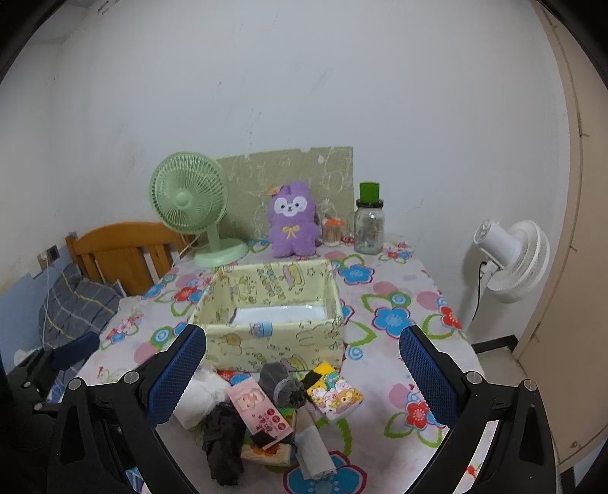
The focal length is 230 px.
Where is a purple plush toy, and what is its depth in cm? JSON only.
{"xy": [294, 230], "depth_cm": 61.3}
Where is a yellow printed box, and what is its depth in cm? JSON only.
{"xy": [243, 347], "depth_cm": 27.7}
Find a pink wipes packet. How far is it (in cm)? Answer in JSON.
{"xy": [266, 426], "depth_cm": 20.3}
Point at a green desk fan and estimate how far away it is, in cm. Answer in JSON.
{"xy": [189, 196], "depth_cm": 49.0}
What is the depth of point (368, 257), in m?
0.600
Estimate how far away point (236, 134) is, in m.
0.626
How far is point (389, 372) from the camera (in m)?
0.285
